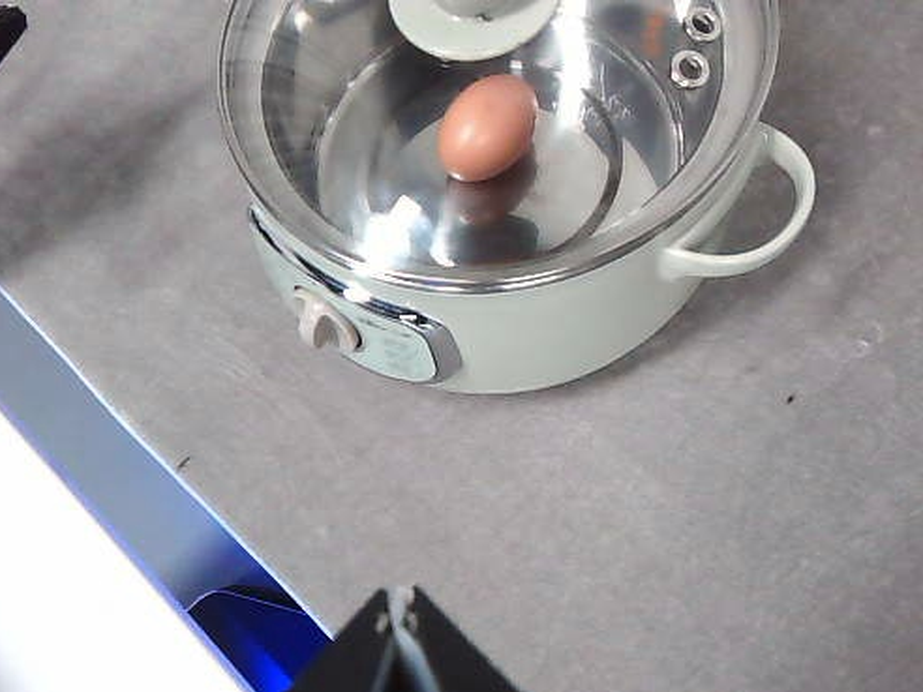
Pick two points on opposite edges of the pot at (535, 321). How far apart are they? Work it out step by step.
Actual size ≈ 23.2 cm
Edges: (250, 197), (815, 197)
Size in the image = 815 − 250 = 565 px
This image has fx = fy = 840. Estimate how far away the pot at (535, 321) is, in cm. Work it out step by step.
Depth = focal length × actual size ÷ size in the image = 840 × 23.2 ÷ 565 = 34.5 cm
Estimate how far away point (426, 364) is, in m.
0.390
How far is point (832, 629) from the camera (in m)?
0.406
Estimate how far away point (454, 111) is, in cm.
42.2
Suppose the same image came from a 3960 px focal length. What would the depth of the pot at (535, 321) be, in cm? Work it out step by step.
Depth = focal length × actual size ÷ size in the image = 3960 × 23.2 ÷ 565 = 162.6 cm
